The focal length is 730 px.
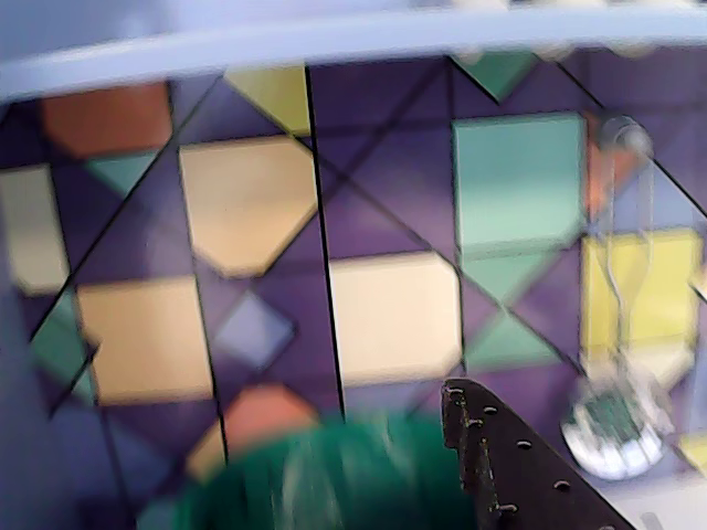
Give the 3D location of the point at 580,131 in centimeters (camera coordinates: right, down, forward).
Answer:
(8.1, -5.2, 28.8)

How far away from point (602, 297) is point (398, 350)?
9.2cm

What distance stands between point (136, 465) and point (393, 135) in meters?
0.190

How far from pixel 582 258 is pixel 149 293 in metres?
0.183

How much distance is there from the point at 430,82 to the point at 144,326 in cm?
15.6

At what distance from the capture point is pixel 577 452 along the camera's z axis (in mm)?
325

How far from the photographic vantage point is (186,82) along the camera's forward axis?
0.893 ft

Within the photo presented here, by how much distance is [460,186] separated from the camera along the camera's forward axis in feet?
0.959

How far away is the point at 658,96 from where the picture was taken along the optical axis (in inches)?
11.28

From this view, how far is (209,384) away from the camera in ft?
1.030

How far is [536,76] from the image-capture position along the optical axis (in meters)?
0.280

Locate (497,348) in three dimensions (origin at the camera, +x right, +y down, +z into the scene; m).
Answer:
(0.052, 0.038, 0.316)

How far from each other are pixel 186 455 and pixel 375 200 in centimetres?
14.6

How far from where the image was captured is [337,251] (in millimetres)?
298

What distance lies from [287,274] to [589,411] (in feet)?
0.491

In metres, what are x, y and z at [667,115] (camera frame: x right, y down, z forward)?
(0.119, -0.060, 0.290)

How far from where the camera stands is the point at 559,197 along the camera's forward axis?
0.296 metres

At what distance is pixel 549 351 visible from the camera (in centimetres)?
31.9
